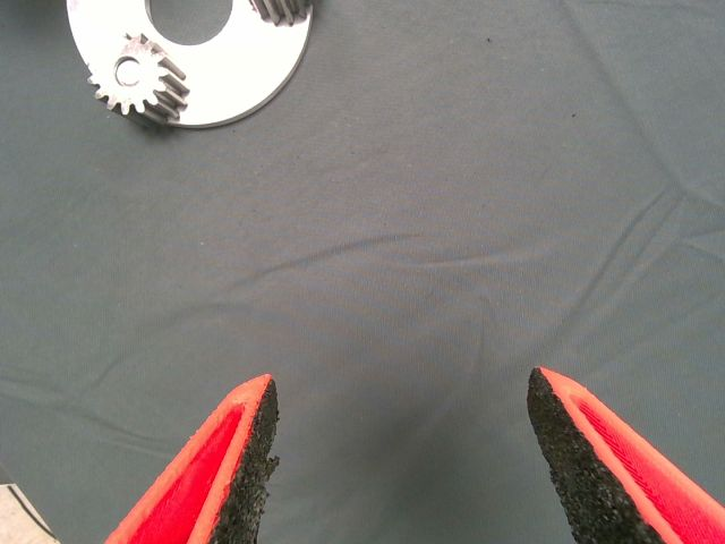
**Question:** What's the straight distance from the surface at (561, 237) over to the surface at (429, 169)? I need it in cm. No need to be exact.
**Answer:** 9 centimetres

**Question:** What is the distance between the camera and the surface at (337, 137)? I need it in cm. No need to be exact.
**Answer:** 25 centimetres

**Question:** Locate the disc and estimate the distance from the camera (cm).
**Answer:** (239, 68), 24 centimetres

